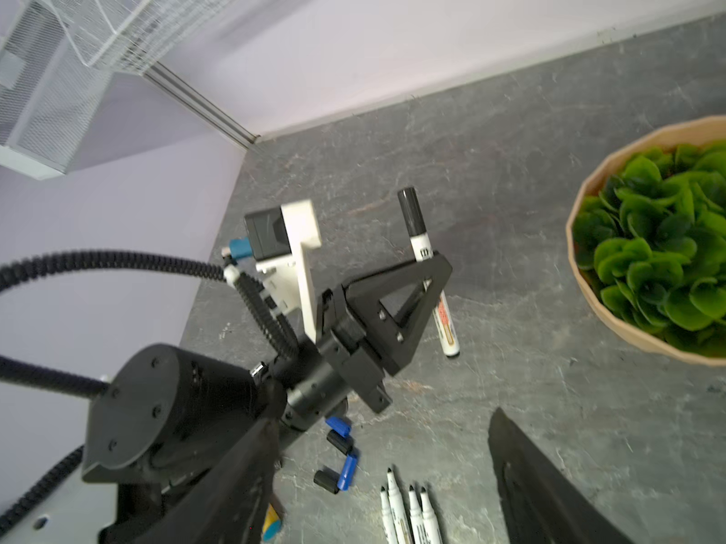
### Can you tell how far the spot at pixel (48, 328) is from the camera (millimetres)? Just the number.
580

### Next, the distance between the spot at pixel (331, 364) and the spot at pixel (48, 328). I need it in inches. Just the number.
25.9

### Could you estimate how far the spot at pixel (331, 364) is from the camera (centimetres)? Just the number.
19.2

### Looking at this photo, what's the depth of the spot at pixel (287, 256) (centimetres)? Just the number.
20.7

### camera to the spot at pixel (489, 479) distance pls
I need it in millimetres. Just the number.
288

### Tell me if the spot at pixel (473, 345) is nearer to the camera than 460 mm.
Yes

